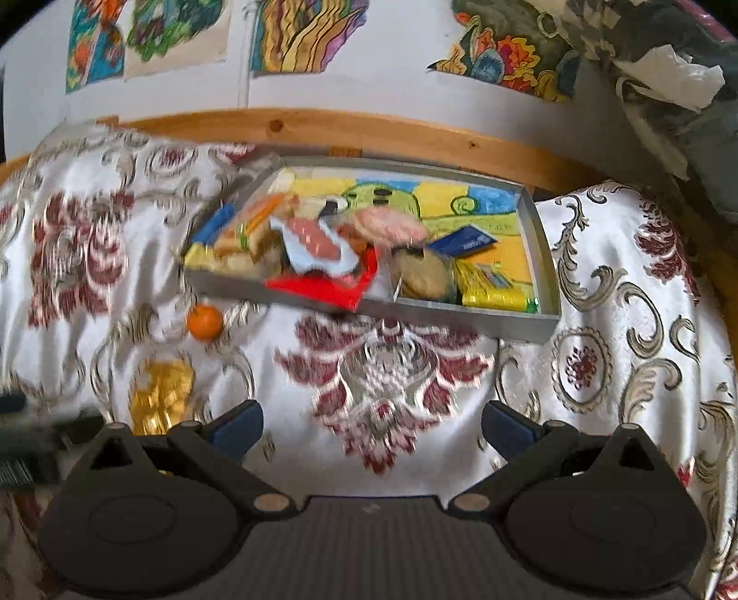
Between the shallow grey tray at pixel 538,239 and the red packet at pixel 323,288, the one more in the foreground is the red packet.
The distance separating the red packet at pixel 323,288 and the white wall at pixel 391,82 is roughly 387 millimetres.
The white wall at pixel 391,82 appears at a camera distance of 436 millimetres.
